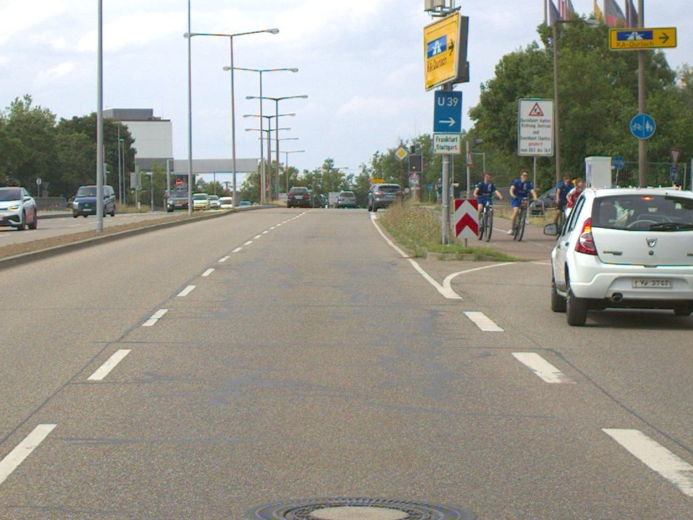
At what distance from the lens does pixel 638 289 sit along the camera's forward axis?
22.7m

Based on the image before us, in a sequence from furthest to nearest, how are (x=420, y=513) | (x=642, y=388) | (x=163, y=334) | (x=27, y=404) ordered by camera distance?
(x=163, y=334) > (x=642, y=388) > (x=27, y=404) > (x=420, y=513)

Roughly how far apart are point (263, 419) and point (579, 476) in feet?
10.4

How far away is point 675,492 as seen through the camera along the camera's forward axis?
10.9 m

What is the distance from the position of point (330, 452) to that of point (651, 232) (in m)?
11.3

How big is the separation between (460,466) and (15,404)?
13.7 ft

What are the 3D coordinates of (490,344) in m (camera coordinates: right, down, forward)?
(1.42, 0.82, 21.12)

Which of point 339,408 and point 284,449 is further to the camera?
point 339,408

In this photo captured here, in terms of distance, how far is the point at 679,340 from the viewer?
22.0 metres

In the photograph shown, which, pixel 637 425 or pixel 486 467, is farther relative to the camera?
pixel 637 425

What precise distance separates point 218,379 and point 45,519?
7.08 meters

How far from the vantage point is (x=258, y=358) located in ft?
62.1

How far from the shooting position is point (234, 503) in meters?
10.3

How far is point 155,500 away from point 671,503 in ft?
8.22

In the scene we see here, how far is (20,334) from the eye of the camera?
21945 millimetres

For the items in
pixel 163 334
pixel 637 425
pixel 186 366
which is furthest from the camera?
pixel 163 334

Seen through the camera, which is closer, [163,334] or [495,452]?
[495,452]

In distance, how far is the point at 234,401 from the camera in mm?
15302

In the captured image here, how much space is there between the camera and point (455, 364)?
1859 centimetres

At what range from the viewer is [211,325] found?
23257mm

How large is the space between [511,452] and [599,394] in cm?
368

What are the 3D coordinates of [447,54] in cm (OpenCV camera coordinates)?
(219, -441, 4626)

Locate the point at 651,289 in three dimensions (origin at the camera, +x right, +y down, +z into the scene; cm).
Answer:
(322, 32, 2273)
